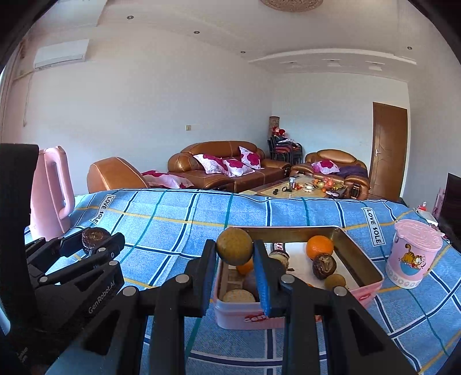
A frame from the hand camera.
- Between the pink tin near (x=366, y=291) and the tan round fruit near (x=234, y=246), which is further from where the shot was taken? Return JSON.
- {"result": "pink tin"}
- Let's figure out how wide the tan round fruit near (x=234, y=246) is. Report lengths in mm. A rough figure will do. Return JSON.
- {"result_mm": 26}
